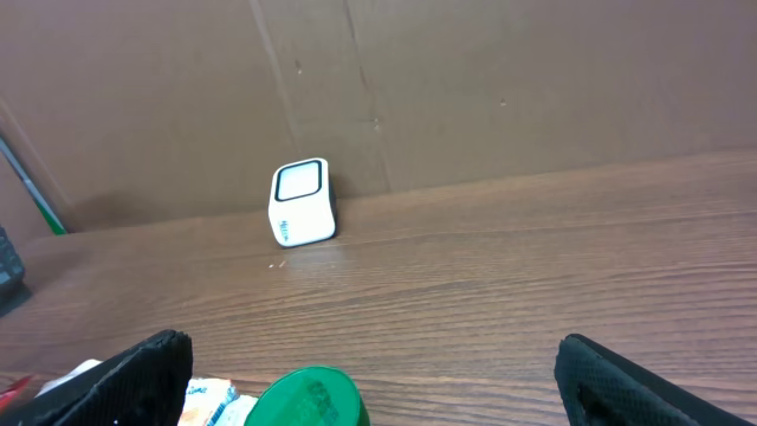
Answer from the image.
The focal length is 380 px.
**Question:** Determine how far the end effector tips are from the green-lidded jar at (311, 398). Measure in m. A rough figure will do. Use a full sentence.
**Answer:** The Euclidean distance from the gripper fingertips to the green-lidded jar at (311, 398) is 0.13 meters.

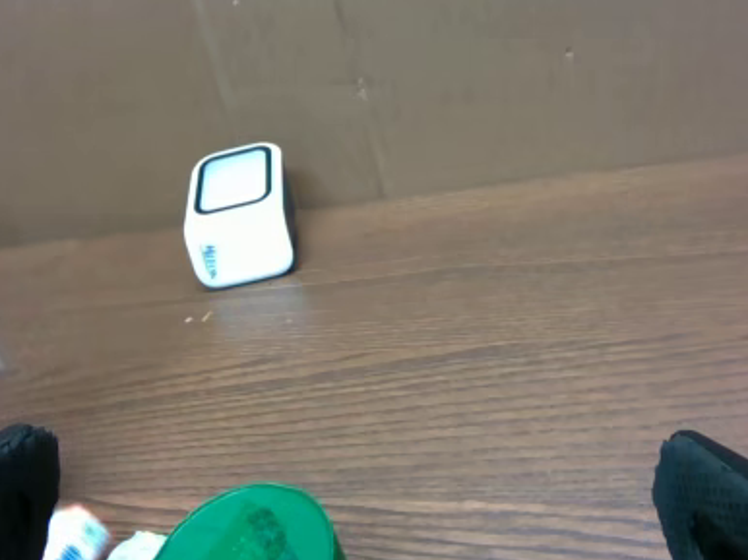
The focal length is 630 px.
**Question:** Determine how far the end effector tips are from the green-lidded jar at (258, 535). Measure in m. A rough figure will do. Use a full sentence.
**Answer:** The Euclidean distance from the gripper fingertips to the green-lidded jar at (258, 535) is 0.13 meters.

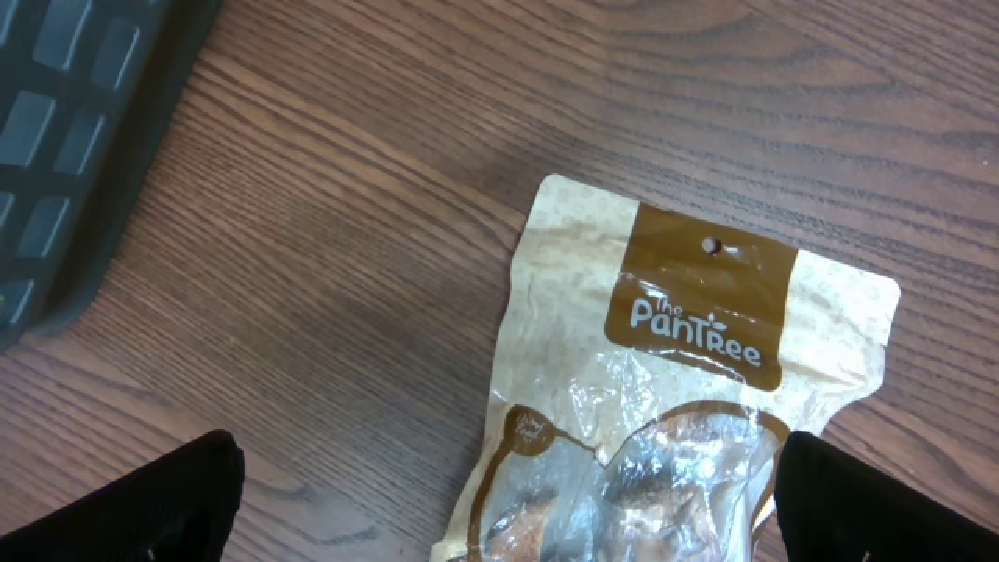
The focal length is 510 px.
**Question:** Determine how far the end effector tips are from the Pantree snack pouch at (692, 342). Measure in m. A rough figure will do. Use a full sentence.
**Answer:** The Euclidean distance from the gripper fingertips to the Pantree snack pouch at (692, 342) is 0.13 meters.

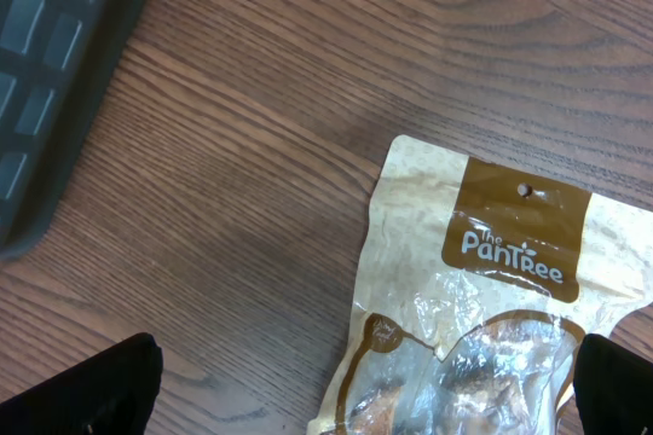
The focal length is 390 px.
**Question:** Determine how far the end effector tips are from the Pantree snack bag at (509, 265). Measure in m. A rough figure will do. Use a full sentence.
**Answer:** The Euclidean distance from the gripper fingertips to the Pantree snack bag at (509, 265) is 0.13 meters.

